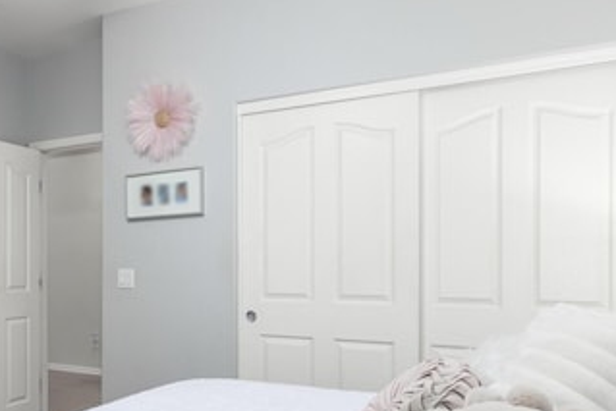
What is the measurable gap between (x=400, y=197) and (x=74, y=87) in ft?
8.00

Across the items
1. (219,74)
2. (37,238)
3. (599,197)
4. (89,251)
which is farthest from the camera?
(89,251)

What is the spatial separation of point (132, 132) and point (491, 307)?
6.88 ft

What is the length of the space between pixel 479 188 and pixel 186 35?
1.75 metres

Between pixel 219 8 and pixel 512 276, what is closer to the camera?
pixel 512 276

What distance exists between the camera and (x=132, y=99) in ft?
10.7

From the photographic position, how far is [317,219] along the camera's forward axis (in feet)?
9.58

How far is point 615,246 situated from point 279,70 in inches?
66.0

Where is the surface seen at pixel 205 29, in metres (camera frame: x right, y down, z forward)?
(-0.59, -0.97, 3.18)

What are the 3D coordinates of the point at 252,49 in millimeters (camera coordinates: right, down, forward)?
(-319, -824, 3081)

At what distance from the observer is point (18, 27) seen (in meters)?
3.45

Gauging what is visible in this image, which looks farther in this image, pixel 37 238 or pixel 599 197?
pixel 37 238

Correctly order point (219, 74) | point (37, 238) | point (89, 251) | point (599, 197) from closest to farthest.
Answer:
1. point (599, 197)
2. point (219, 74)
3. point (37, 238)
4. point (89, 251)

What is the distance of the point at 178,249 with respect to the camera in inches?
123

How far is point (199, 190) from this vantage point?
308cm

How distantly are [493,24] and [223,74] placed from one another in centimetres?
130

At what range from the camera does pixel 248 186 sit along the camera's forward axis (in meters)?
3.03

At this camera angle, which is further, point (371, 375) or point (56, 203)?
point (56, 203)

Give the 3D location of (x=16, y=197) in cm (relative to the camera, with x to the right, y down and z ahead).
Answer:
(-200, -6, 359)

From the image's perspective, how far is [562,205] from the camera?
2619mm

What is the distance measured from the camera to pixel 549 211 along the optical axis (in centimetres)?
263

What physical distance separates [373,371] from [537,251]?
88cm

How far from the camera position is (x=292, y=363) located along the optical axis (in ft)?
9.42
